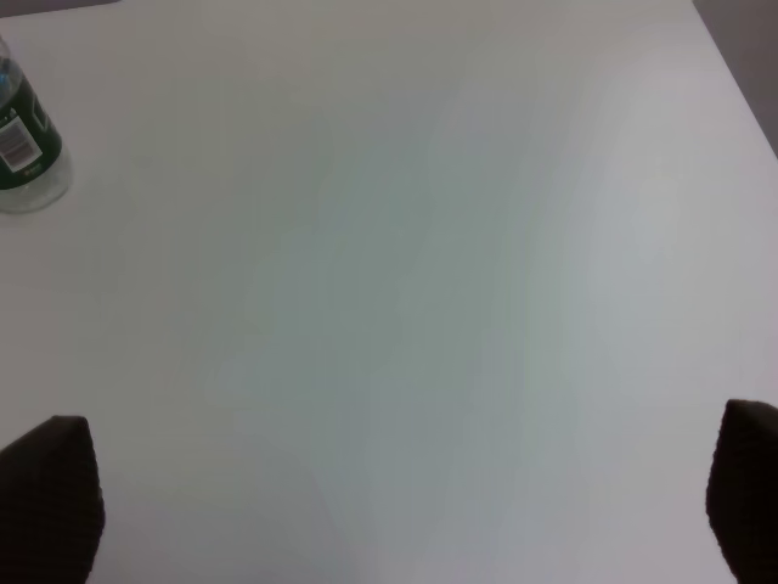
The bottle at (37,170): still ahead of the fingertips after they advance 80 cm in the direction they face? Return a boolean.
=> False
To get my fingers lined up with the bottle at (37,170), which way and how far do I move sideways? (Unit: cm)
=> 22.2 cm left.
